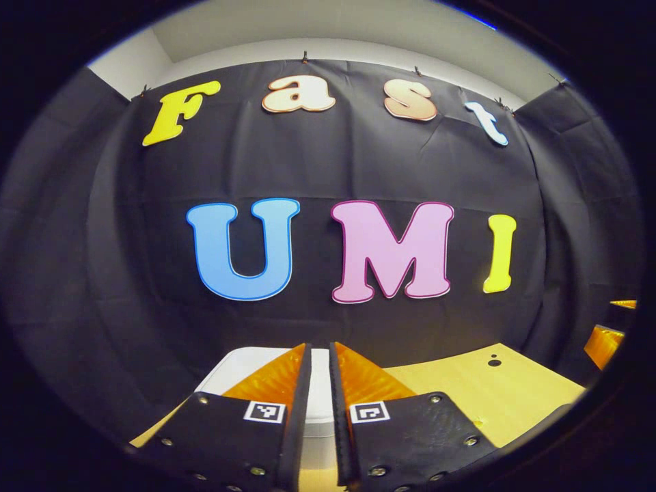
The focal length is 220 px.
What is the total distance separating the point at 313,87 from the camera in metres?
0.55

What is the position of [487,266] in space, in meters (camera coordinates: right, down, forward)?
(0.526, 0.072, 0.577)

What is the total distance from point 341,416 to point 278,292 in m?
0.56

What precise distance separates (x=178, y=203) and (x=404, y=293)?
29.64 inches

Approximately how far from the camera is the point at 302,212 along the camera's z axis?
577 mm

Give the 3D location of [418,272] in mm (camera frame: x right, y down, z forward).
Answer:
(259, 85, 582)

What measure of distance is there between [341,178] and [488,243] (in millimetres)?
526

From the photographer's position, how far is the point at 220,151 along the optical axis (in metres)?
0.55

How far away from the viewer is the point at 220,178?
21.91 inches

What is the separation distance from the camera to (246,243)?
57.1cm

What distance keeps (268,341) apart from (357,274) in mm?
363

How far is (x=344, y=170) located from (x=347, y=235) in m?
0.21

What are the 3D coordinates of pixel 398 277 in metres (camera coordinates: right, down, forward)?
(0.198, 0.100, 0.583)

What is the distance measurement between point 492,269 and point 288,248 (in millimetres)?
660

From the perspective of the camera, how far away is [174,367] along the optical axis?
1.941 ft

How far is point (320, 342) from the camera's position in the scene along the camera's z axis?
60.6 centimetres

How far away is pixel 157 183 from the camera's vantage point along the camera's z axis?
554mm

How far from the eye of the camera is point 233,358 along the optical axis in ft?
1.00
